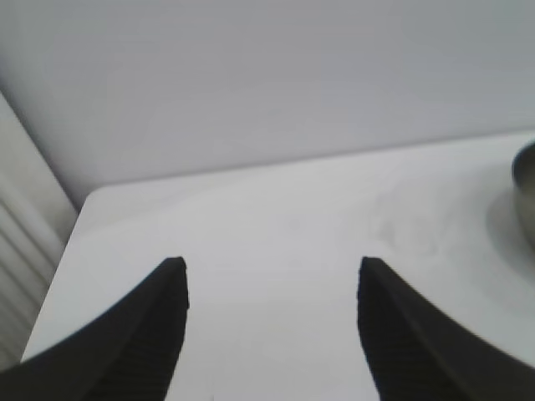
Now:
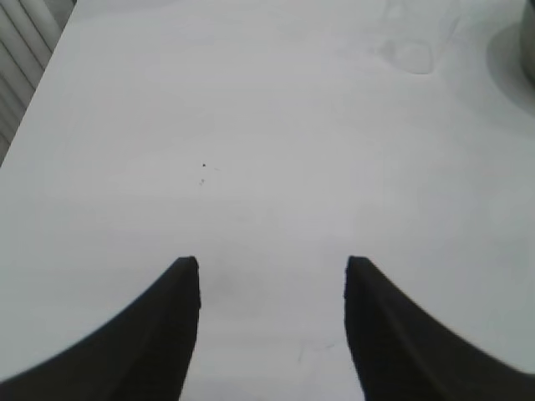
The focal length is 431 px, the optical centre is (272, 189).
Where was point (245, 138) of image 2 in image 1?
[262, 352]
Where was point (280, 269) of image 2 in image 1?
out of view
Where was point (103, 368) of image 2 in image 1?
on the gripper
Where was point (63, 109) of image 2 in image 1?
hidden
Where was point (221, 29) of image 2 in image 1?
[224, 223]
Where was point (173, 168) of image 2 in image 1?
out of view
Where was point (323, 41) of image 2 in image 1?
[326, 222]
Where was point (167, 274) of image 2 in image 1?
on the gripper
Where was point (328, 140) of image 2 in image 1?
[351, 343]
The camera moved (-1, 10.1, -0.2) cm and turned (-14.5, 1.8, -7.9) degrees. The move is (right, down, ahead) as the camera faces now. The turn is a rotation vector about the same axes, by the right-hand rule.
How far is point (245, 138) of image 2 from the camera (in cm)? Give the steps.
Match in image 1: (262, 352)
Lens distortion: small
Corrected for the turn = (262, 352) rotated by (14.5, -1.8, 7.9) degrees = (236, 233)
Shift in y = 233 - 138 = 95 px
Pixels from centre = 233 - 189 = 44 px
Depth = (focal length * move down - pixels from centre * move ahead) / shift = (431 * 10.1 - 44 * (-0.2)) / 95 = (4353.1 - (-8.8)) / 95 = 4361.9 / 95 = 45.9 cm
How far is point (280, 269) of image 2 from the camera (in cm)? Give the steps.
Match in image 1: out of view, so can't triangulate
Depth: about 37.6 cm
